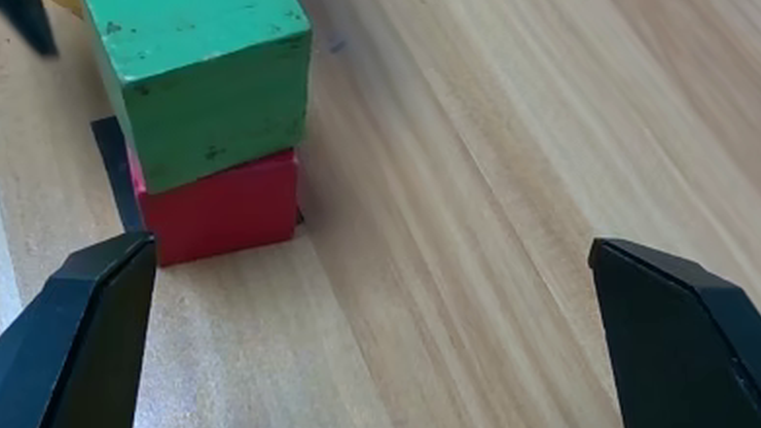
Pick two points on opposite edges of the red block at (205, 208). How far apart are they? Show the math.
Actual span ≈ 4.1 cm
Endpoints: (140, 211), (298, 205)
Apparent span = √((298 - 140)² + (211 - 205)²) = 158 px
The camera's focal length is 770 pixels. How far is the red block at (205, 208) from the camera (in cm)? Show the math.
Depth = focal length · actual span / apparent span = 770 · 4.1 / 158 = 20.0 cm
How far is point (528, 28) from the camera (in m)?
0.26
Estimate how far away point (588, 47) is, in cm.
26.0
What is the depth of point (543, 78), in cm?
25.2
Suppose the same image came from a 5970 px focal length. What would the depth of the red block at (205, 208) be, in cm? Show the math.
Depth = focal length · actual span / apparent span = 5970 · 4.1 / 158 = 154.9 cm
